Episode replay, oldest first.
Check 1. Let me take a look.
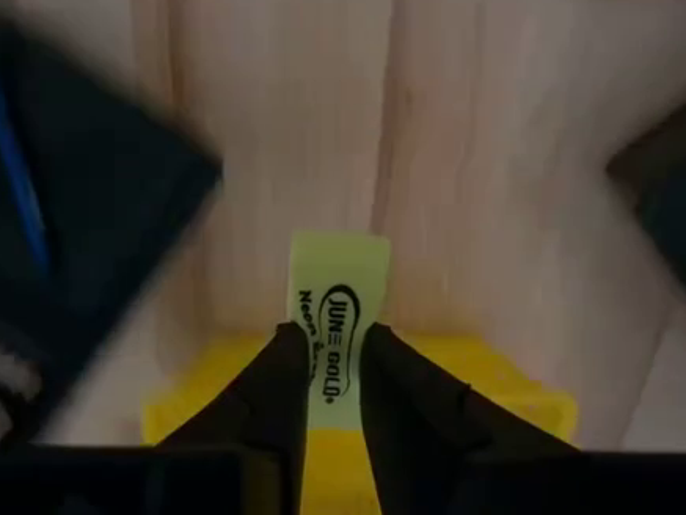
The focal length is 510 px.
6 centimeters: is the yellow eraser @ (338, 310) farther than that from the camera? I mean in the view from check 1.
Yes
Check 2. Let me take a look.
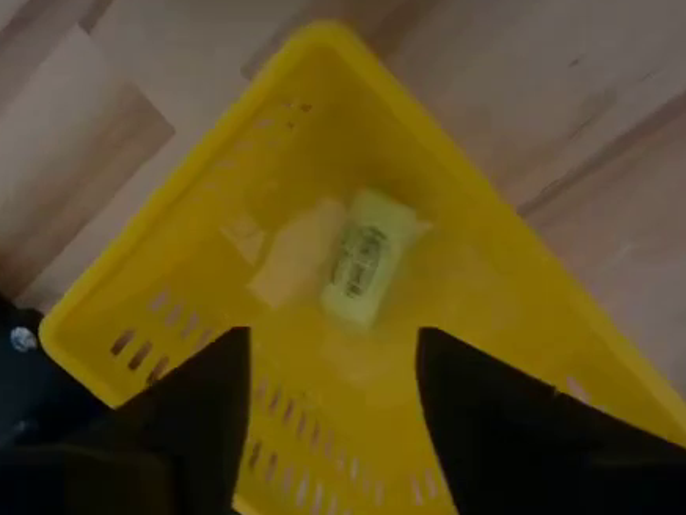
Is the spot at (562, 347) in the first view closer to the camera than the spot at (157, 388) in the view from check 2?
No
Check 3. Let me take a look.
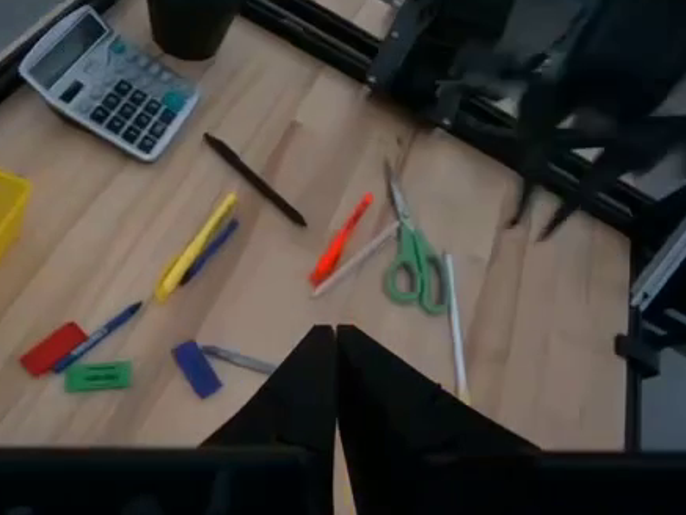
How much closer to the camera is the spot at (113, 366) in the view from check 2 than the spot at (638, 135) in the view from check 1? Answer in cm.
6.4
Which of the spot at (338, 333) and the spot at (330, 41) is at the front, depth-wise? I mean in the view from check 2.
spot at (330, 41)
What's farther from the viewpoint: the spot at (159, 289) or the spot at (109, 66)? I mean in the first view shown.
spot at (159, 289)
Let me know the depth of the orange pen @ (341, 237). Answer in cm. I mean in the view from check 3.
53.5
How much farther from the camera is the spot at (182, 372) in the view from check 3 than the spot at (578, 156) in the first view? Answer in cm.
20.4
